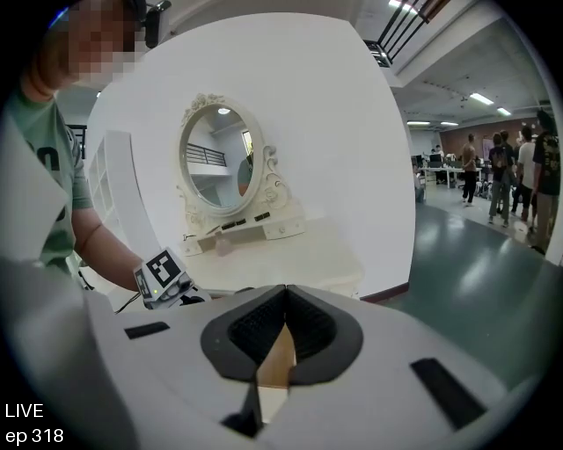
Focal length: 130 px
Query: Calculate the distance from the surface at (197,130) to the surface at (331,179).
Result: Around 84.9 cm
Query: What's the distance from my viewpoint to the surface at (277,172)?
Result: Around 63.2 cm
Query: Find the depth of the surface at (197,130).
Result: Around 64.3 cm
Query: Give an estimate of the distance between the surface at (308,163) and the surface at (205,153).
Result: Around 61.0 cm
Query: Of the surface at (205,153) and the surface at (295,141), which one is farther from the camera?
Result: The surface at (205,153)
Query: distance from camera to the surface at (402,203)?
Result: Around 62.2 cm
